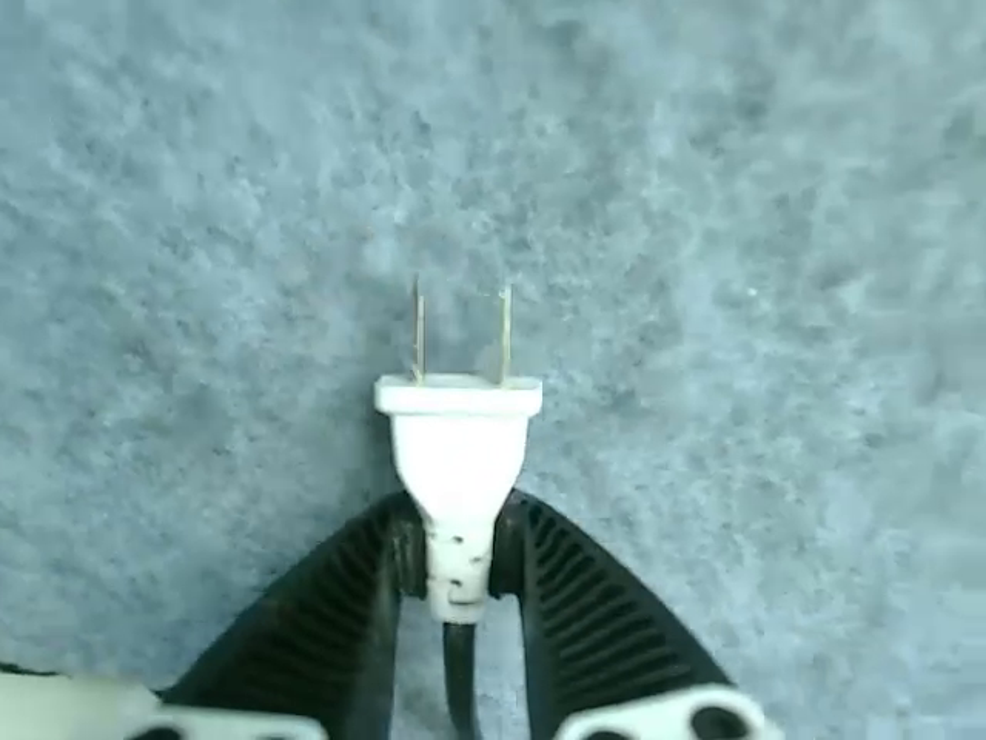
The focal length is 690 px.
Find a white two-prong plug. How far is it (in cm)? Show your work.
Position in the image: (461, 447)
Edge pixels: (398, 473), (526, 438)
Apparent span = √((526 - 398)² + (473 - 438)²) = 133 px
Physical span ≈ 2.0 cm
Depth = focal length · physical span / apparent span = 690 · 2.0 / 133 = 10.4 cm
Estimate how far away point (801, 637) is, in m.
0.137
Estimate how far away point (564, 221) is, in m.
0.103
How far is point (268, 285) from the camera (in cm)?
10.9
